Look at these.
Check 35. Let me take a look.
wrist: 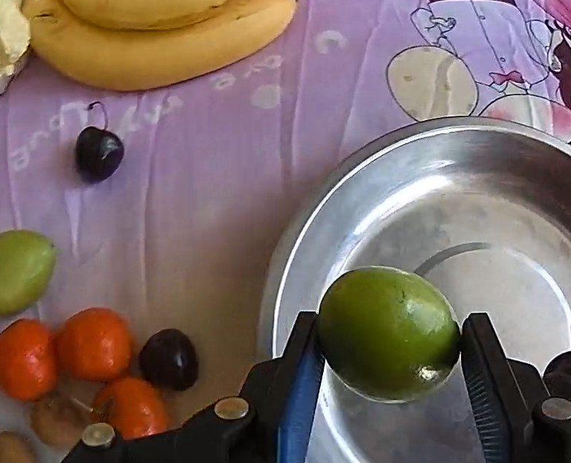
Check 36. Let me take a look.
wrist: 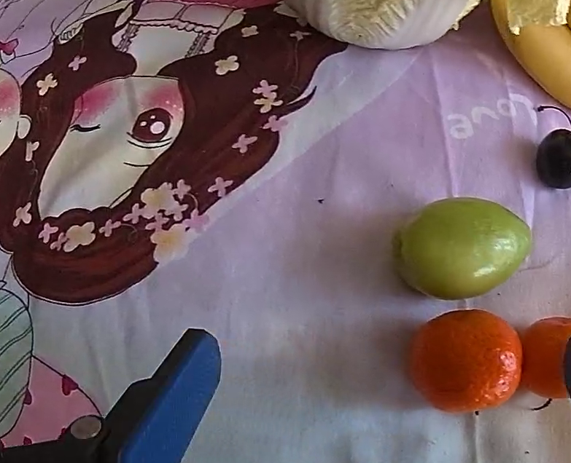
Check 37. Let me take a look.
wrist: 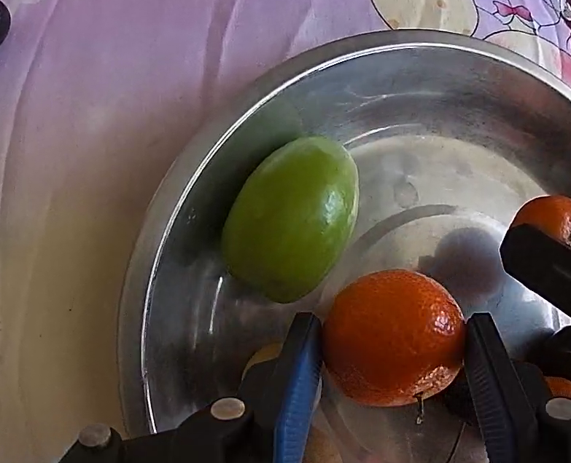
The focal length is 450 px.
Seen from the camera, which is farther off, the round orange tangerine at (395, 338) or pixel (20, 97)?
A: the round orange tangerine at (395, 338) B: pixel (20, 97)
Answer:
B
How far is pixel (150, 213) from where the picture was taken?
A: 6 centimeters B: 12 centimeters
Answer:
B
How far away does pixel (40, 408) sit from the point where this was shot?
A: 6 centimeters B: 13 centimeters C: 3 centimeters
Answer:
B
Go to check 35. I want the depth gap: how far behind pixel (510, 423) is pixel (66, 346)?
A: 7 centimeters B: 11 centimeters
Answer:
B
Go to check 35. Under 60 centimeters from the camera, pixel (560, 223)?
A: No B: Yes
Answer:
B
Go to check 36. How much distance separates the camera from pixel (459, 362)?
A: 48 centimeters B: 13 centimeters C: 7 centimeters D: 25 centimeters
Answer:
B
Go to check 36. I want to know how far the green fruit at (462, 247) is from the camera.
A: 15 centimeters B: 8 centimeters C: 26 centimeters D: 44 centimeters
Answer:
A
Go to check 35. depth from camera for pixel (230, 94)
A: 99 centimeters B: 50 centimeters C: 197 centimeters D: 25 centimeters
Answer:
D
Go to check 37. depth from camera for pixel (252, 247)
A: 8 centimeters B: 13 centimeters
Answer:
B
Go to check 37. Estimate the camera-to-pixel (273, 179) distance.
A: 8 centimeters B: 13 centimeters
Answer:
B
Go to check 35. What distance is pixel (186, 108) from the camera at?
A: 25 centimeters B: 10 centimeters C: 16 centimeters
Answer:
A
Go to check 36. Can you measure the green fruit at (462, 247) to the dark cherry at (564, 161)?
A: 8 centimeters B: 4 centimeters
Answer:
A
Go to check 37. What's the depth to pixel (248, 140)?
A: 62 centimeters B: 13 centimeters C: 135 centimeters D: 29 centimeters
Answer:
B
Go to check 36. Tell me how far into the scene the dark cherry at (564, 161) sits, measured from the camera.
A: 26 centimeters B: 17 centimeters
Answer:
B
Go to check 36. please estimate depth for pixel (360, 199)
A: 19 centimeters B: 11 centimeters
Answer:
A
